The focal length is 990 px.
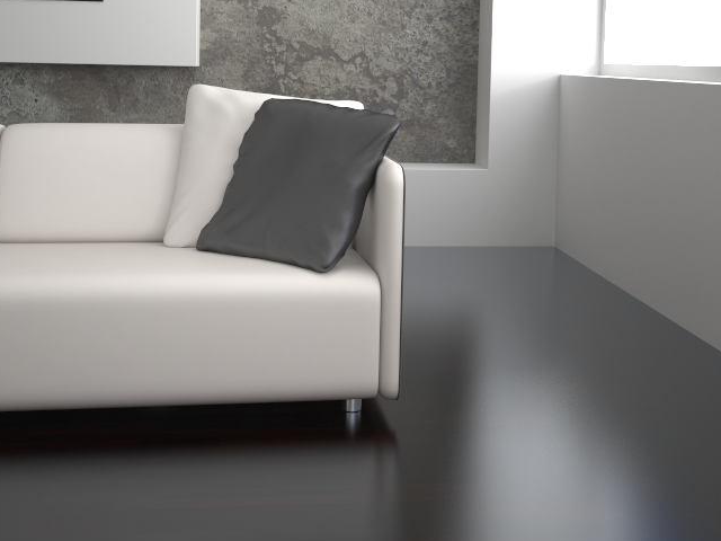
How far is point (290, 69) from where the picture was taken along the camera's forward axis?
16.4 feet

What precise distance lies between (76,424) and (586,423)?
1299 mm

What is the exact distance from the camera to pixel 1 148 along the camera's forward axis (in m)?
2.95

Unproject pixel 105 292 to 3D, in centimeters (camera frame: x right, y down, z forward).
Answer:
(-62, 5, 244)

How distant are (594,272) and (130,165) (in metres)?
2.32

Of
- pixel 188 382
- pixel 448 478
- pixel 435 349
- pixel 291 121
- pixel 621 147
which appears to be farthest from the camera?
pixel 621 147

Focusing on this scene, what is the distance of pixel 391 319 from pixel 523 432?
43cm

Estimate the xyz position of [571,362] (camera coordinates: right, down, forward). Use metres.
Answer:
(0.66, 0.28, 3.17)

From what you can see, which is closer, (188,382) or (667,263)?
(188,382)

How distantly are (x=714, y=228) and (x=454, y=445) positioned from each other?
1371 millimetres

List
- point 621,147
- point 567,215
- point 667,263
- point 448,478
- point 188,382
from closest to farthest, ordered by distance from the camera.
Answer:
point 448,478 < point 188,382 < point 667,263 < point 621,147 < point 567,215

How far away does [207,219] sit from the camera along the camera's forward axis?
9.53ft

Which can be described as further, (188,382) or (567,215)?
(567,215)

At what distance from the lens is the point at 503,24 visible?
189 inches

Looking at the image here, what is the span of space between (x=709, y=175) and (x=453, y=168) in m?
1.79

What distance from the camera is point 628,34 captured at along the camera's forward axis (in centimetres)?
487

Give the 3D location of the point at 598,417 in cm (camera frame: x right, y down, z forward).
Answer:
(63, 38, 270)

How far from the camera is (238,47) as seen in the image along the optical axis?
495 cm

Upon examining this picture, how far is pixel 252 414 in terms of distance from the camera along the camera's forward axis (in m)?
2.67

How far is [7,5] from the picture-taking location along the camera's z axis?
14.8 ft

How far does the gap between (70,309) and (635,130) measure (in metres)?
2.44

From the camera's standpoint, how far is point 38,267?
8.34 ft
